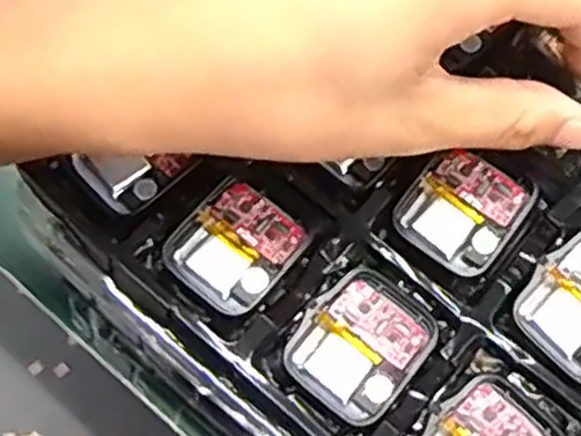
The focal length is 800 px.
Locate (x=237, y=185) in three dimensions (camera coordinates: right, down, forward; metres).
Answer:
(-0.017, -0.011, 0.269)

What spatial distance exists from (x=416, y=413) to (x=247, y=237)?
78 millimetres

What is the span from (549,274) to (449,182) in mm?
44

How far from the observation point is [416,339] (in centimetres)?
25.2

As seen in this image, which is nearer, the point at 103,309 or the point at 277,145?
the point at 277,145

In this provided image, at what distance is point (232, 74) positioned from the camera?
20.2 cm

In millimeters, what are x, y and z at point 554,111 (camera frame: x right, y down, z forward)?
(77, -31, 226)

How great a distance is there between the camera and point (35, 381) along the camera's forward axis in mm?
1079

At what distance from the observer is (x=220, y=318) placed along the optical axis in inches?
10.19

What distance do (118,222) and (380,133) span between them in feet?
0.320

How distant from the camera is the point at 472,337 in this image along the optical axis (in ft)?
0.813

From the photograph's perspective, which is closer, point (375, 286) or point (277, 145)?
point (277, 145)

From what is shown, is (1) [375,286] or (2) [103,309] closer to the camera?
(1) [375,286]

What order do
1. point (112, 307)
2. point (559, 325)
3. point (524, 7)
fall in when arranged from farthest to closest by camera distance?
point (112, 307)
point (559, 325)
point (524, 7)

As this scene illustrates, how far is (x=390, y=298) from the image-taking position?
0.257 metres

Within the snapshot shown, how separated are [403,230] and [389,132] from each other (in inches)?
2.12

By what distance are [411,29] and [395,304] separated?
0.310 ft

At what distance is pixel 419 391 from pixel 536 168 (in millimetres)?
86

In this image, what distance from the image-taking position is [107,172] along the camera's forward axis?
275 mm

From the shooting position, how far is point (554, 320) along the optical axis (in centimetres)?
24.9

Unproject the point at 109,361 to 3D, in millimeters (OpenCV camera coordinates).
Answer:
(-76, 61, 355)

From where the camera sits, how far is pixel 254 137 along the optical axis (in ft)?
0.697

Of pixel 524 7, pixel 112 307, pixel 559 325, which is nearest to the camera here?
pixel 524 7
